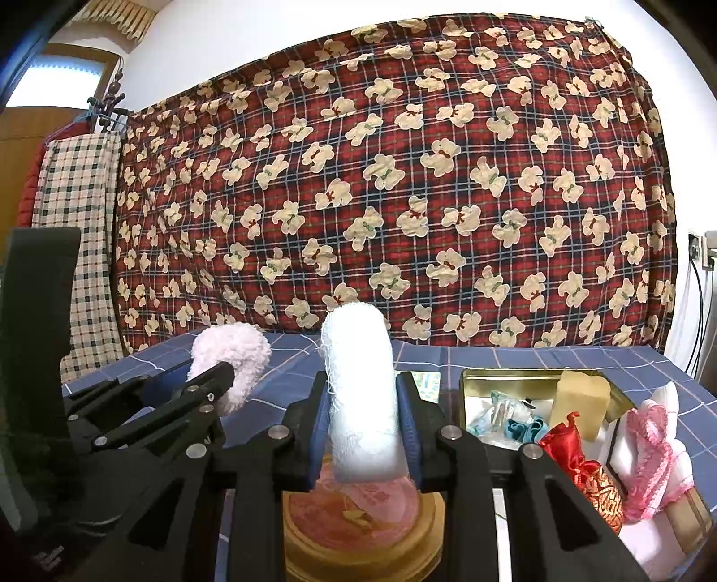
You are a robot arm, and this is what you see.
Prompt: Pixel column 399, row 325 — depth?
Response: Maybe 21.4 in.

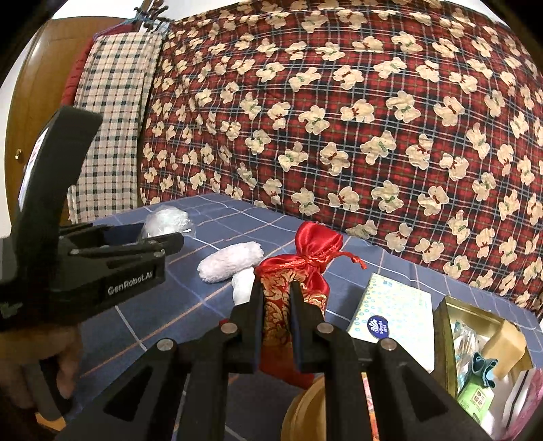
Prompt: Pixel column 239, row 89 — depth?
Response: Maybe 19.2 in.

